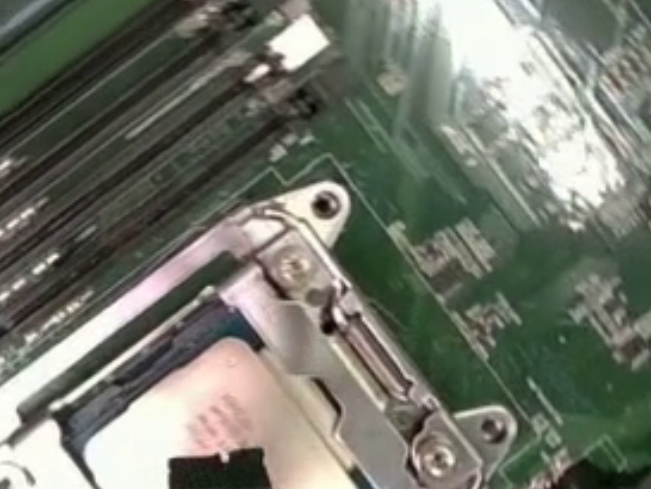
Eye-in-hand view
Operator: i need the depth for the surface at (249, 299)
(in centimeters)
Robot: It's about 18.5 cm away.
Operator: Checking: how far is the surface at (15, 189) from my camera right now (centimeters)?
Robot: Roughly 17.9 cm.
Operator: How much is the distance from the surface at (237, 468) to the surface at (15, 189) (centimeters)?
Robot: approx 7.0 cm
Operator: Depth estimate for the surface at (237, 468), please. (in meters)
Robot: Approximately 0.152 m.
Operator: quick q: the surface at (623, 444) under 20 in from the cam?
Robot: yep
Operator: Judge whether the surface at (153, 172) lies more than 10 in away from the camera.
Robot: nope
